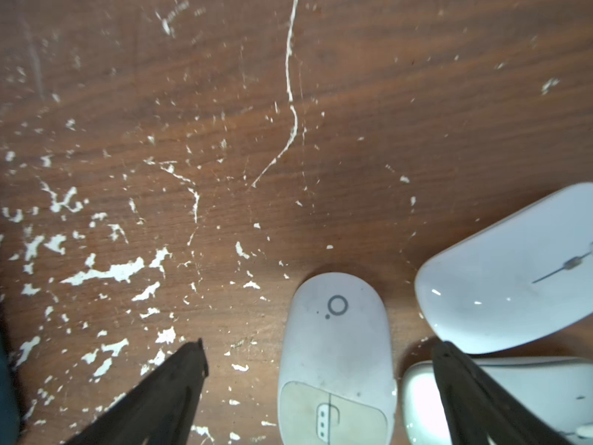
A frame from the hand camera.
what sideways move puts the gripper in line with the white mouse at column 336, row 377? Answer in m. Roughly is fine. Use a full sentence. The horizontal offset in the image from the tool tip to the white mouse at column 336, row 377 is 0.01m right.
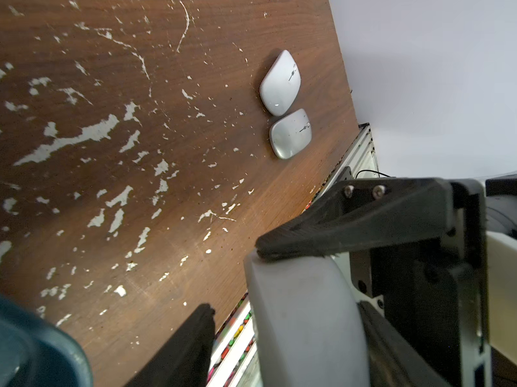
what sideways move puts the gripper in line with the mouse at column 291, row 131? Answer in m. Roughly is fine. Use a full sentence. The horizontal offset in the image from the tool tip to the mouse at column 291, row 131 is 0.02m right.
